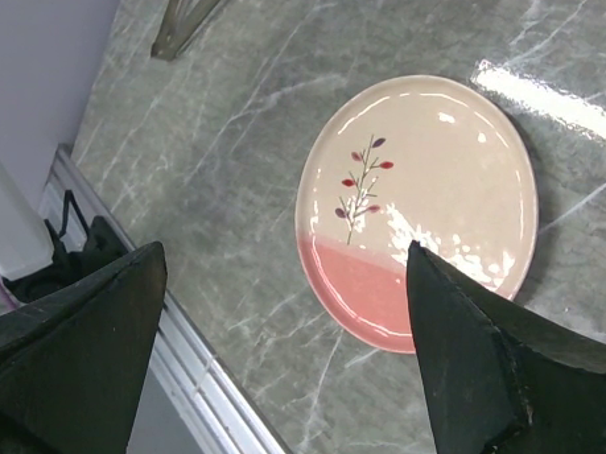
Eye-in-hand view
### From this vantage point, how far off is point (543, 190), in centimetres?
33.8

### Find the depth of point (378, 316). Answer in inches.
16.2

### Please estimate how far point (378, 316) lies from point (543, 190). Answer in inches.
6.1

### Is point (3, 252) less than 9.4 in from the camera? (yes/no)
no

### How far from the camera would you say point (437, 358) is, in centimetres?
11.5

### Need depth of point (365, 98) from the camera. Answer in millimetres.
421

